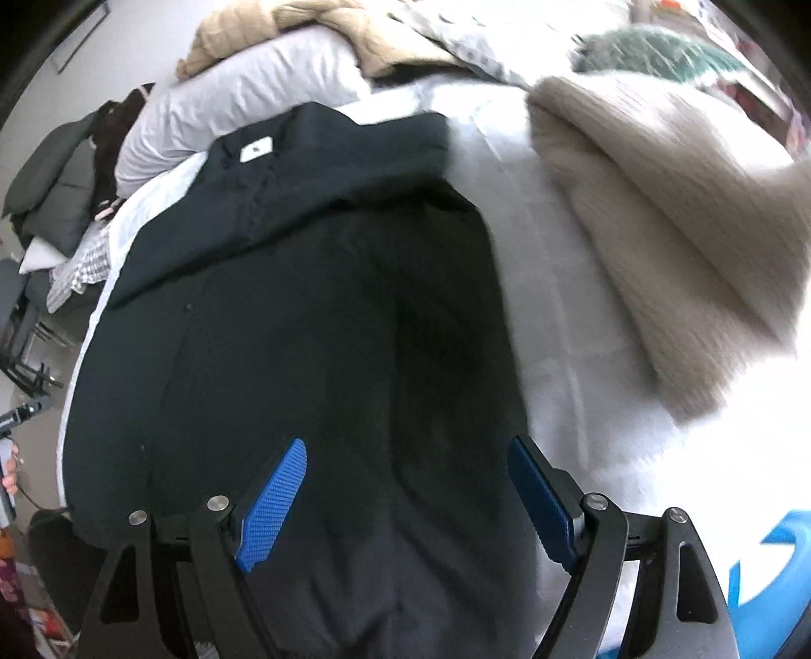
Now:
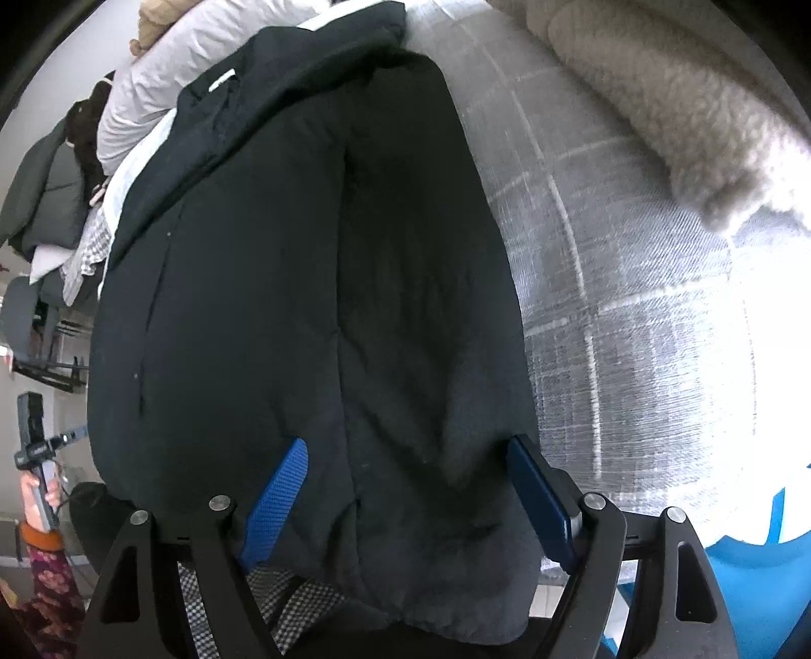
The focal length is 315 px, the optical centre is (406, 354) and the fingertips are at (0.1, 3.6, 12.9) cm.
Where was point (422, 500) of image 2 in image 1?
[453, 596]
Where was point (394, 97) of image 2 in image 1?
[442, 245]
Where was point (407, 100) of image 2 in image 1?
[455, 252]
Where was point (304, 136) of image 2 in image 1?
[348, 254]
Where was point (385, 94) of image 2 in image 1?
[432, 238]
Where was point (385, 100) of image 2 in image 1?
[432, 244]
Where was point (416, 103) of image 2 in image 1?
[463, 258]
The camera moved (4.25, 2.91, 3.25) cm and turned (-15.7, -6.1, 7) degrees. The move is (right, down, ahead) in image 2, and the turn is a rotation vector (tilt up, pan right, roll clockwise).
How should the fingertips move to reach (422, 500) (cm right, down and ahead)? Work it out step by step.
Same point in image 1: (453, 596)
Lens distortion: too large to triangulate
Estimated depth ≈ 11.7 cm
Right of the camera ≈ 0.7 cm
Down from the camera ≈ 5.9 cm
From the fingertips = (right, down, depth) - fingertips = (0.7, 5.9, 11.7) - (0.1, 3.6, 12.9) = (0.6, 2.3, -1.2) cm
Would closing now pinch that exact spot? no
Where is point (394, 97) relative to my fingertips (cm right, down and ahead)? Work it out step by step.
Same point in image 1: (442, 245)
Lens distortion: too large to triangulate
Estimated depth ≈ 15.4 cm
Right of the camera ≈ -0.8 cm
Down from the camera ≈ -16.7 cm
From the fingertips = (right, down, depth) - fingertips = (-0.8, -16.7, 15.4) - (0.1, 3.6, 12.9) = (-0.9, -20.3, 2.5) cm
Would closing now pinch that exact spot? no
